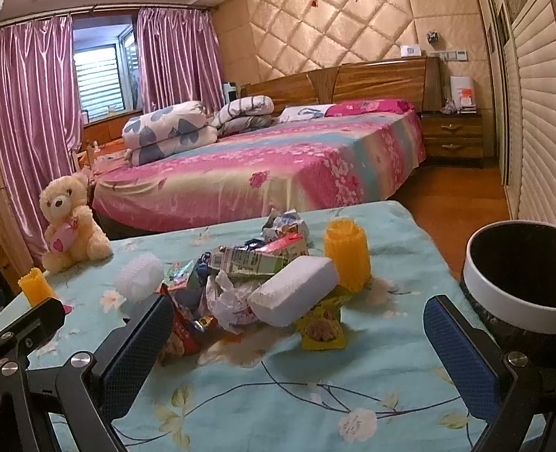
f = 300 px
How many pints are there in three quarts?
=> There are six pints in three quarts.
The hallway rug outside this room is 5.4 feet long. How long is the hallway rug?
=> The hallway rug is 5.4 feet long.
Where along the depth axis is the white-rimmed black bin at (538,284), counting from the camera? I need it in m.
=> 0.27
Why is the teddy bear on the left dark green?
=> The teddy bear isn't dark green; it's a light tan or cream colour.
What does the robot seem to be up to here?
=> It seems to be clearing a pile of crumpled packets and scraps off a table, perhaps into a bin.
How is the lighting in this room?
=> Bright, soft and fairly even.
